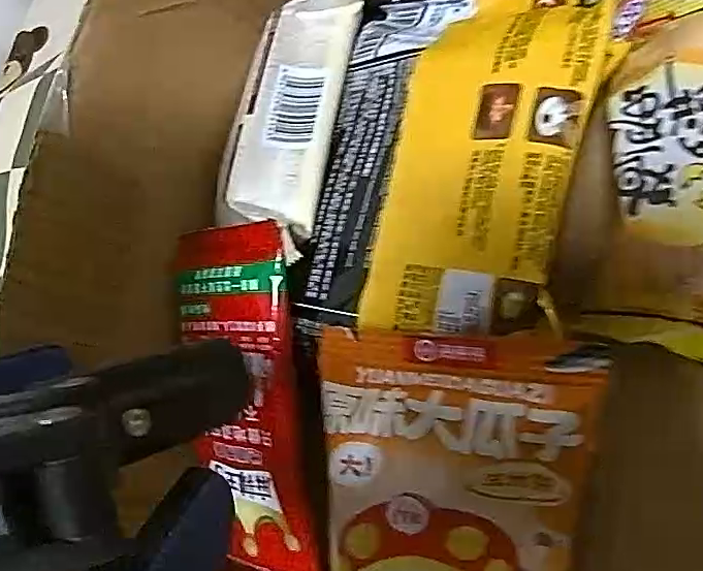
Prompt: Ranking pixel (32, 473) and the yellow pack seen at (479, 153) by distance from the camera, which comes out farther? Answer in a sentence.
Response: The yellow pack seen at (479, 153) is the farther one.

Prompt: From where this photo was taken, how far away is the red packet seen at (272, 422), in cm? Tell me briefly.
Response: 20.1cm, roughly.

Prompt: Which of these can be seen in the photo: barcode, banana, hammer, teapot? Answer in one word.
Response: Barcode

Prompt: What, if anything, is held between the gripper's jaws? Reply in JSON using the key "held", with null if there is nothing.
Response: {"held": null}

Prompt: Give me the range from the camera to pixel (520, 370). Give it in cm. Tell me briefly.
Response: Somewhere near 14.8cm.

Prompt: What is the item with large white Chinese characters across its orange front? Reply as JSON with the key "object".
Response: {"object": "snack bag"}

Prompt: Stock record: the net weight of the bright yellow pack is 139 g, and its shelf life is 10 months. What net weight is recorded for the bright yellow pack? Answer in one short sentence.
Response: The bright yellow pack's recorded net weight is 139 g.

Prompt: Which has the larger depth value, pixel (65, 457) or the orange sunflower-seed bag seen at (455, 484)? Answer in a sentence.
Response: The orange sunflower-seed bag seen at (455, 484) is the farther one.

